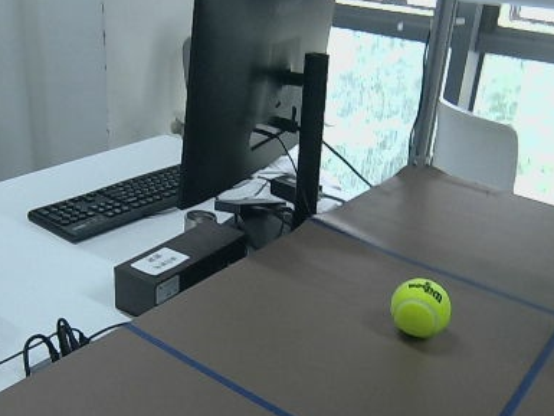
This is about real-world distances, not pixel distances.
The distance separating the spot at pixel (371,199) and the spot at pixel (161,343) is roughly 56.2 centimeters.
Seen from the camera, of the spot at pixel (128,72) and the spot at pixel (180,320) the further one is the spot at pixel (128,72).
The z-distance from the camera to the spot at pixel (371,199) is 118.2 centimeters.
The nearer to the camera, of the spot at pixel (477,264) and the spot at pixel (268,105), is the spot at pixel (477,264).
